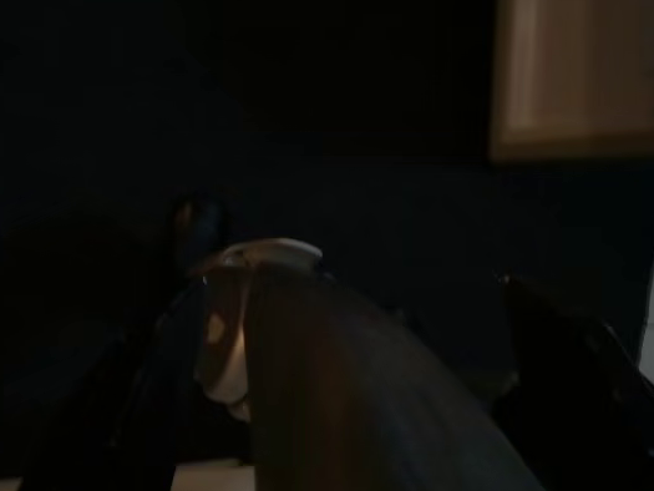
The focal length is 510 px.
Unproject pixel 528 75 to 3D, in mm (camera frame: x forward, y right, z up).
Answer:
(499, 200, 168)

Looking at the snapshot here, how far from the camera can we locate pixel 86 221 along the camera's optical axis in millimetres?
588

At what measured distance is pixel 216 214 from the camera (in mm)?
610

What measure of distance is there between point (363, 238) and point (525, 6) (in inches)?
12.45

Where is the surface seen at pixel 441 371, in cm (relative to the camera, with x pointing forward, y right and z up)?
(10.5, 2.4, -2.6)

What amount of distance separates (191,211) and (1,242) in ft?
0.698

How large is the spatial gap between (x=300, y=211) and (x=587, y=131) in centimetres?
33.0

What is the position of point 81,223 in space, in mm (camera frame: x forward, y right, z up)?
(588, -286, 25)

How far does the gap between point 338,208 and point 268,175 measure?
0.318 ft

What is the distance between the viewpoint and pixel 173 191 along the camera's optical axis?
606 mm

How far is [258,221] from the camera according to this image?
628 mm

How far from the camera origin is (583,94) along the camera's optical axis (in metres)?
0.493

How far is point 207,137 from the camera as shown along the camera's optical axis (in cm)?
60.6

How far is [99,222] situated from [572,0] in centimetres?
55.2

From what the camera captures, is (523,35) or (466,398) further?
(523,35)

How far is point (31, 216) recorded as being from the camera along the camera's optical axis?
57.3 centimetres

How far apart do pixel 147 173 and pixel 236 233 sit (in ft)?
0.409

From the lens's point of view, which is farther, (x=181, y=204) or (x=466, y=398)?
(x=181, y=204)

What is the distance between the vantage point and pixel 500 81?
509mm

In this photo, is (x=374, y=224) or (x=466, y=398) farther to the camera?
(x=374, y=224)

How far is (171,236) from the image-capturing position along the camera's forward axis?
60.4 centimetres
